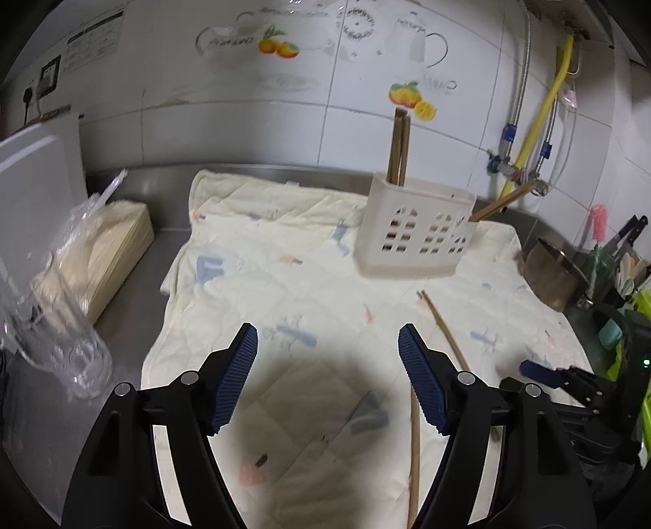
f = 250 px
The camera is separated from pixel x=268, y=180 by 38.6 centimetres.
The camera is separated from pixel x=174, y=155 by 35.3 centimetres.
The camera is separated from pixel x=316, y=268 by 36.3 centimetres.
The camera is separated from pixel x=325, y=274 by 35.6 centimetres.
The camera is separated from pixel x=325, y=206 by 40.9 centimetres.
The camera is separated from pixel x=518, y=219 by 52.5 centimetres.
